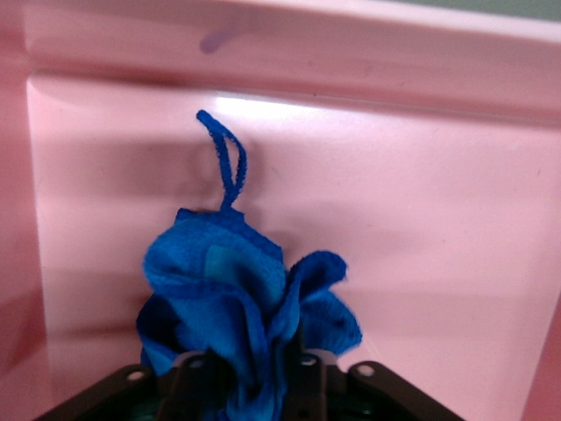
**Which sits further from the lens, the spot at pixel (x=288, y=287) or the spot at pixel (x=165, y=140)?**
the spot at pixel (x=165, y=140)

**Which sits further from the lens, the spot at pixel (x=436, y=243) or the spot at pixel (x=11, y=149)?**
the spot at pixel (x=436, y=243)

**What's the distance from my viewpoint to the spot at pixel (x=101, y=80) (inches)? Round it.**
6 inches

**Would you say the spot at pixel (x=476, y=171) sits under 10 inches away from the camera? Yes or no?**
yes

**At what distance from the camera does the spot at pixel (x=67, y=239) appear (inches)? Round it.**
7 inches

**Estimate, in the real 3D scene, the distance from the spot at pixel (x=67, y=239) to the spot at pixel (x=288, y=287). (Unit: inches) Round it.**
5 inches

